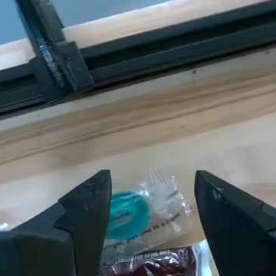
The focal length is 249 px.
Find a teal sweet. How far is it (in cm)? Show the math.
Pixel: (132, 215)
Endpoints: (126, 238), (132, 191)
Size in the image = sqrt((132 - 126)**2 + (238 - 191)**2) = 47 px
Physical size ~ 2.5 cm
Distance = focal length * physical size / size in the image = 249 * 2.5 / 47 = 13.2 cm
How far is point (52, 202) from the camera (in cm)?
14.3
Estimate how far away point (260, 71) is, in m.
0.150
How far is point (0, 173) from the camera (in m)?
0.145
